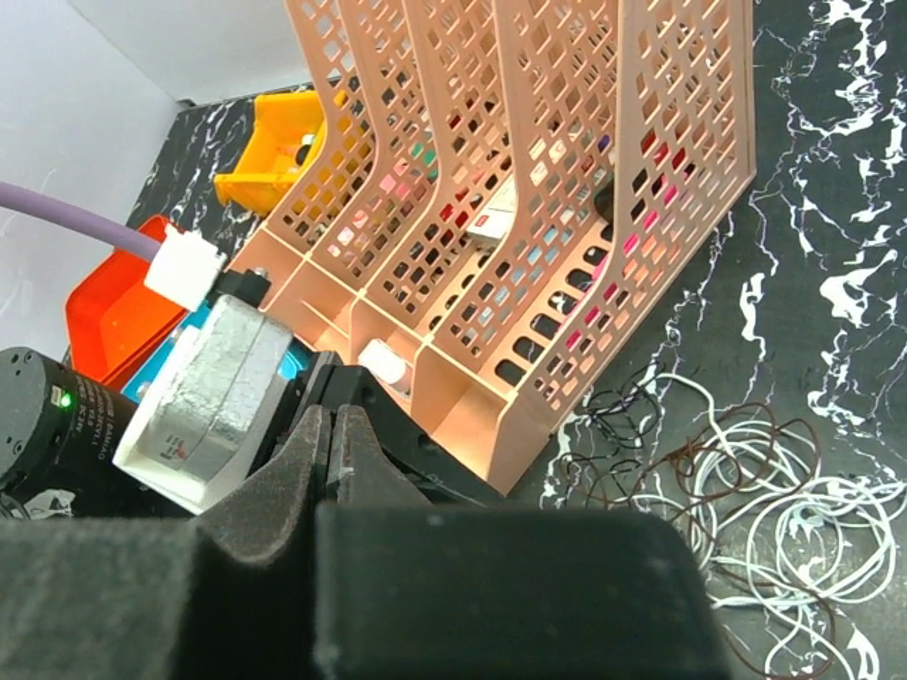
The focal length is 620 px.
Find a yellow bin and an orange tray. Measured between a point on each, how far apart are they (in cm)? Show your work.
Yellow bin: at (288, 114), depth ≈ 71.6 cm
Orange tray: at (121, 318), depth ≈ 81.8 cm
Gap across the image ≈ 33.2 cm
Depth gap = 81.8 − 71.6 = 10.2 cm
Total distance = √(gap across the image² + depth gap²) = √(33.2² + 10.2²) = 34.7 cm
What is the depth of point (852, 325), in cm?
39.1
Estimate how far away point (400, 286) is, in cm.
52.1
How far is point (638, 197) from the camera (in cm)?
37.1
